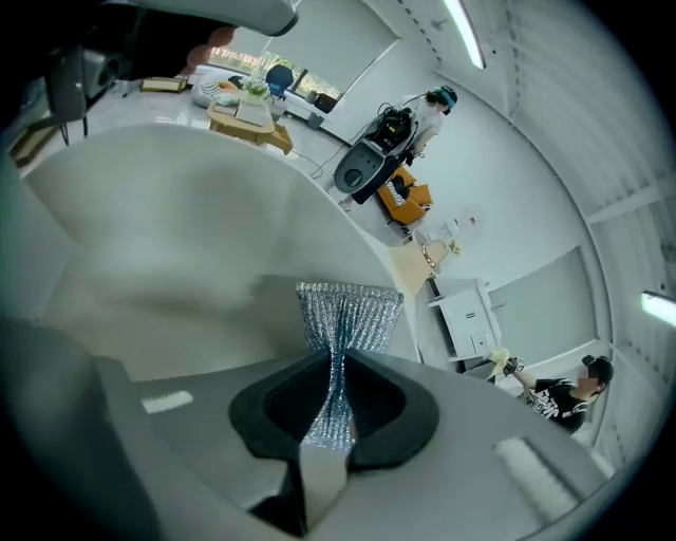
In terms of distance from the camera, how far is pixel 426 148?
2.256 meters

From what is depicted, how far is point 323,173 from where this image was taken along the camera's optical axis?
77.16 inches

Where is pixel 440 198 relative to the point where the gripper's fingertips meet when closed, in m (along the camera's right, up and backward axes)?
(1.727, 1.287, -2.169)

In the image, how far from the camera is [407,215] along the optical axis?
2420 mm

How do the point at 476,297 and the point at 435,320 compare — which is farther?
the point at 435,320

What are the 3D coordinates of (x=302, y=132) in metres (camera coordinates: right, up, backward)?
(-0.620, 2.379, -2.186)

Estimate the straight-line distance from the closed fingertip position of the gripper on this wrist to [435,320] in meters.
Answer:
2.561

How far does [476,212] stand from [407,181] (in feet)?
4.318

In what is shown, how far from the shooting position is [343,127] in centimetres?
268.7

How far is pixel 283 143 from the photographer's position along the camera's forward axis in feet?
3.299

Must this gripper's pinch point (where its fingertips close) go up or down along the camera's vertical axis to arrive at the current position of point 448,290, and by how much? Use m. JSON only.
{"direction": "down", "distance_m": 0.254}

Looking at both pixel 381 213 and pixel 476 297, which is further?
pixel 381 213

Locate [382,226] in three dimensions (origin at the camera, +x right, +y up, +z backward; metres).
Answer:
(0.676, 0.685, -2.345)

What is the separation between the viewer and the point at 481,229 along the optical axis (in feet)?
6.084

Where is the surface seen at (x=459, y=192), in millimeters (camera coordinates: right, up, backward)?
(1936, 1256, -2032)

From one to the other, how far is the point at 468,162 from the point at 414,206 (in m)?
1.233

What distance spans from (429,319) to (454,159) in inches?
103.23

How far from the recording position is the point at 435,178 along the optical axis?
226.9 cm

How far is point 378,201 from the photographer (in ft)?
8.761

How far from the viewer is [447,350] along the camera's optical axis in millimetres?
2011

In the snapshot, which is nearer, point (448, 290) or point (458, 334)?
point (458, 334)

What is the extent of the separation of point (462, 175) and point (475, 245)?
1148mm

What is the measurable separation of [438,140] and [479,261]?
86.54 inches

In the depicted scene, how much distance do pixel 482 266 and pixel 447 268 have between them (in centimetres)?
54.5
